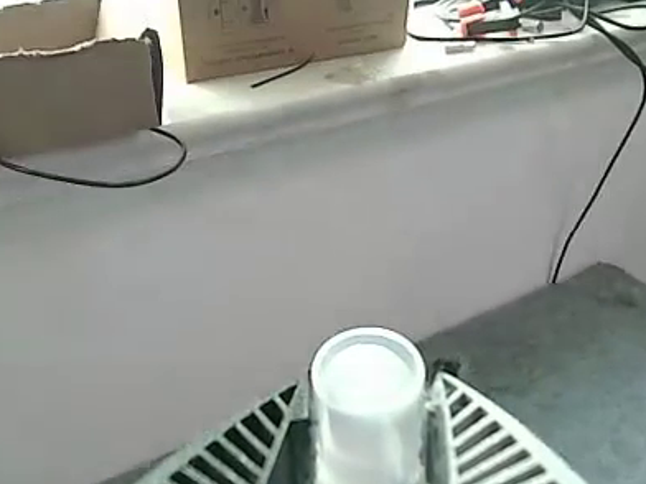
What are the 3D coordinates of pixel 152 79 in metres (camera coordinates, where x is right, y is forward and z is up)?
(-0.089, 0.397, 0.085)

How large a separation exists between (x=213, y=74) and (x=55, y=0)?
0.11 meters

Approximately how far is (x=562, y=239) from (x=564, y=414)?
0.22 metres

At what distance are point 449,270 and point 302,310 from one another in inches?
6.17

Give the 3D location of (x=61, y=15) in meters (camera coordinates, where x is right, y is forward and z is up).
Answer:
(-0.161, 0.472, 0.139)

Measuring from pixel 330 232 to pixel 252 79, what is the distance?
132 mm

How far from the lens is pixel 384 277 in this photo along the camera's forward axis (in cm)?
63.2

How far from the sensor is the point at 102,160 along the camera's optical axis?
0.41 meters

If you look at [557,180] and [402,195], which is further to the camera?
[557,180]

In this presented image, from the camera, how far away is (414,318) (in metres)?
0.67

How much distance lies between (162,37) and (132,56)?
16.0cm

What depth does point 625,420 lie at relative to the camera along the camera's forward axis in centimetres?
58.1

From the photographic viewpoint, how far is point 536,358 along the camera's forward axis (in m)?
0.66

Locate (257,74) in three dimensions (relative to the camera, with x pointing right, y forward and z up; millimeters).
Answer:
(-46, 530, 117)

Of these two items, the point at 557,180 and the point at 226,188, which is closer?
the point at 226,188

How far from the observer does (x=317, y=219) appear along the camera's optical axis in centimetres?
56.8

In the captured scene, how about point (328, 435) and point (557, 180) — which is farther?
point (557, 180)

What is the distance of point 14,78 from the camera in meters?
0.37

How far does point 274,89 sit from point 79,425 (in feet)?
0.89

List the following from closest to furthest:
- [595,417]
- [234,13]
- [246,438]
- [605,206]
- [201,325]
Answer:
[246,438]
[234,13]
[201,325]
[595,417]
[605,206]

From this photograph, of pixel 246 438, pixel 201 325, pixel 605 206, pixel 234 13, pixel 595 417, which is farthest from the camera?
pixel 605 206

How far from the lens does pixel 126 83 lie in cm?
39.0

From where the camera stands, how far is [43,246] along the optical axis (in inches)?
18.12
